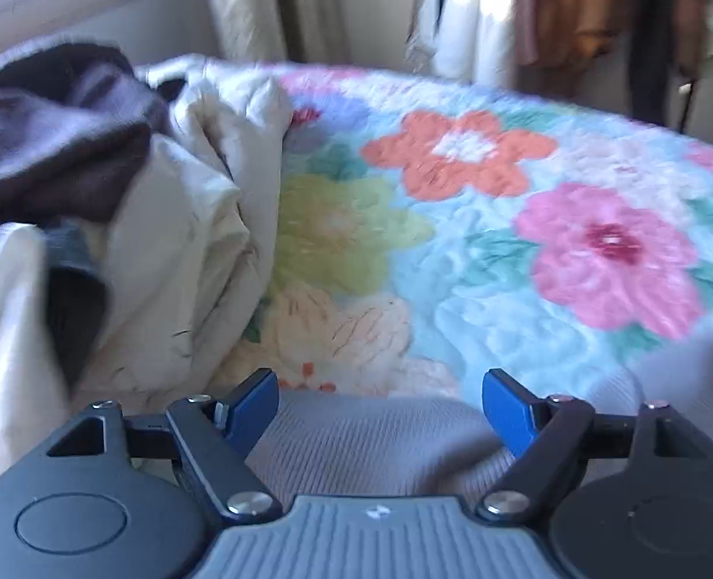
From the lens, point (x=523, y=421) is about 102 mm away.
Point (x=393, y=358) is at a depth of 237 mm.
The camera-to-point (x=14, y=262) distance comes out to 116 mm.
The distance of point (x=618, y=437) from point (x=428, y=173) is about 316 mm.
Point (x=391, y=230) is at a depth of 315 mm.
